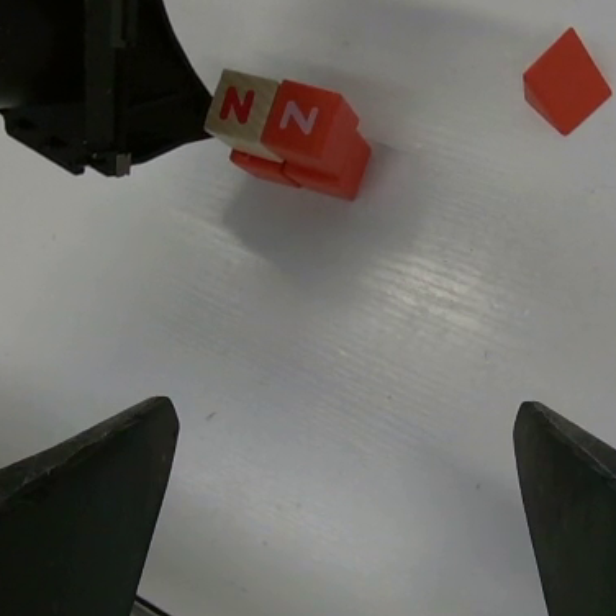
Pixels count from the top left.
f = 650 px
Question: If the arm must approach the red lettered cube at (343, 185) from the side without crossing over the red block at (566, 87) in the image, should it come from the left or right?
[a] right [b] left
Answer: [b] left

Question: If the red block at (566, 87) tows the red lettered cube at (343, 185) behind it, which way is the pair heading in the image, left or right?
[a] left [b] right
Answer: [b] right

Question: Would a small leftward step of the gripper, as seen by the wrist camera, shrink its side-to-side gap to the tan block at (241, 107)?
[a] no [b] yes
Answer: [b] yes

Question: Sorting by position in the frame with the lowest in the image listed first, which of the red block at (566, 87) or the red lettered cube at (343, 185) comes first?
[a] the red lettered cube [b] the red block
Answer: [a] the red lettered cube

